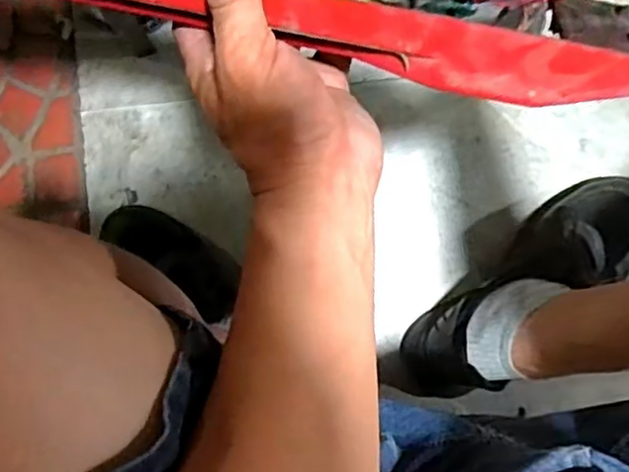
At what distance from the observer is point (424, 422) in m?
0.441

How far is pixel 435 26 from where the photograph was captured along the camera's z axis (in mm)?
309

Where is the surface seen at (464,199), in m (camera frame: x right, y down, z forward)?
(0.155, -0.037, 0.716)

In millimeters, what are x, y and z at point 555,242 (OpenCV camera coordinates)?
(218, 9, 632)

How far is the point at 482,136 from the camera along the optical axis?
2.364 feet

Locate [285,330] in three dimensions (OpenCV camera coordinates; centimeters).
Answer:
(-1.4, 4.3, 28.8)

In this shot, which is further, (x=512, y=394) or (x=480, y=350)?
(x=512, y=394)

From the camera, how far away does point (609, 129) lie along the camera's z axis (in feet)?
2.382

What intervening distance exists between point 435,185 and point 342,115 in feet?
1.365

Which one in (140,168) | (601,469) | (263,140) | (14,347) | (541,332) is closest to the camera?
(14,347)

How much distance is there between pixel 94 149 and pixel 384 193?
322mm

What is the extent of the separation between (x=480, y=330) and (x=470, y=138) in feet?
0.734

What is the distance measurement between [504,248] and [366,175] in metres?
0.435

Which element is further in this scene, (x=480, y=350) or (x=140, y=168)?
(x=140, y=168)

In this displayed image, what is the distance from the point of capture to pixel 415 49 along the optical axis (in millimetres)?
318

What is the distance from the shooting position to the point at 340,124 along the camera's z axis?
30.5cm

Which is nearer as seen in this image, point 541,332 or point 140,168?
point 541,332

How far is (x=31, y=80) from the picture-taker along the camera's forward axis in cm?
69.5

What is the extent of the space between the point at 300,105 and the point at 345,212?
0.055 meters

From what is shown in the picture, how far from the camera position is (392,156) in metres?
0.704

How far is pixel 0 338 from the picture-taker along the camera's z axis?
220 mm

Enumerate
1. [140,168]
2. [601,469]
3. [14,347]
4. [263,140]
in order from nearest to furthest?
1. [14,347]
2. [263,140]
3. [601,469]
4. [140,168]

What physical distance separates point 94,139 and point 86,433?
19.80 inches
